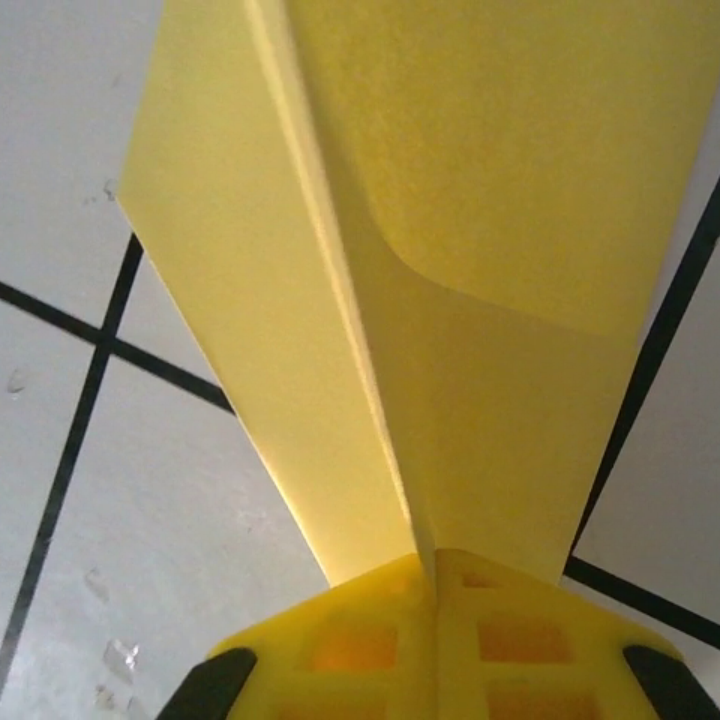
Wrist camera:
**Question:** gripper has to go left to reach the folded yellow paper seen at column 512, row 180? Format: JSON
**Answer:** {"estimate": false}

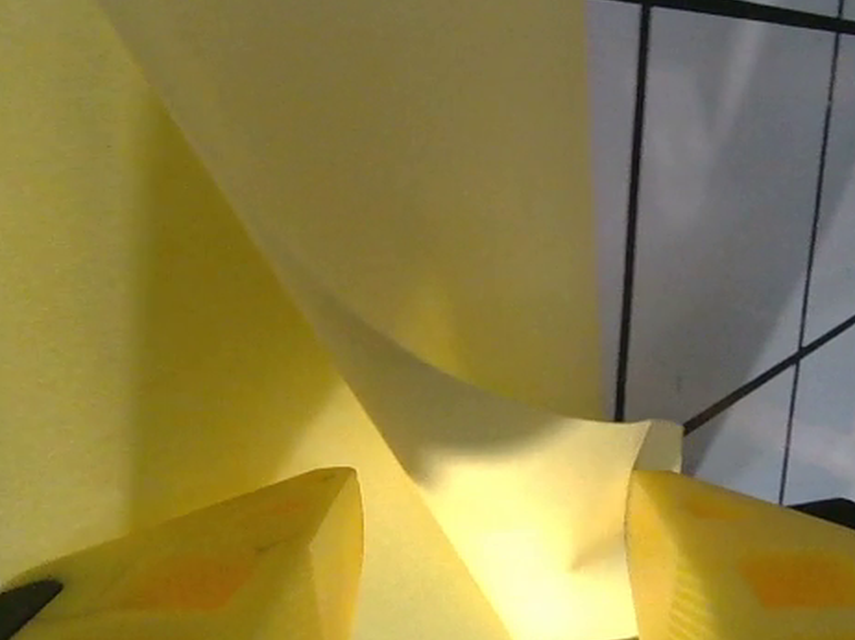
**Question:** gripper has to go left to reach the paper seen at column 357, row 124? Format: JSON
**Answer:** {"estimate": true}

